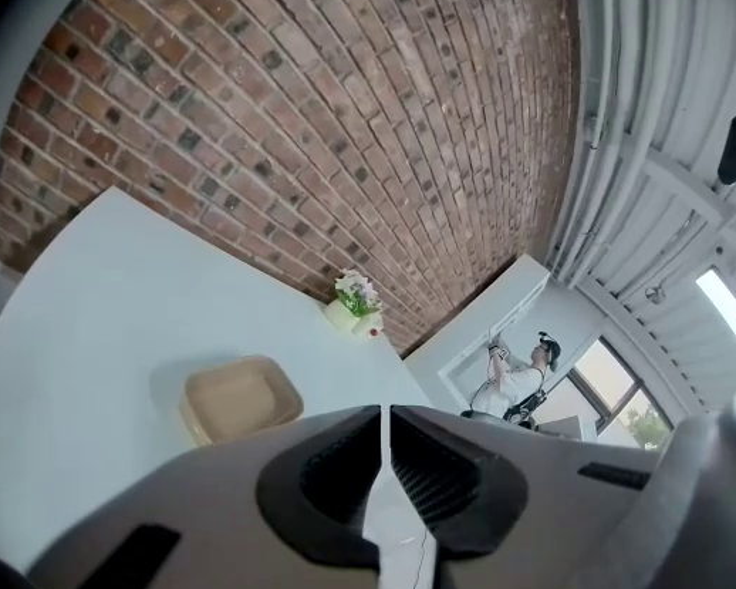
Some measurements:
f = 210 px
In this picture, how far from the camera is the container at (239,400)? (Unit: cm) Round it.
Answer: Roughly 27 cm from the viewpoint.
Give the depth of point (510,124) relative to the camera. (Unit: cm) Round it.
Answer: 61 cm, roughly.
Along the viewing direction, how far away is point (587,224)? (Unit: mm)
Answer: The camera is 1156 mm from point (587,224).
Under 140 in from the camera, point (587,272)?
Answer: Yes
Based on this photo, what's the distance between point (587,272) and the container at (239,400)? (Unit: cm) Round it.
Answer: 328 cm
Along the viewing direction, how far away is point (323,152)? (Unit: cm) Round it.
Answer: Close to 48 cm.
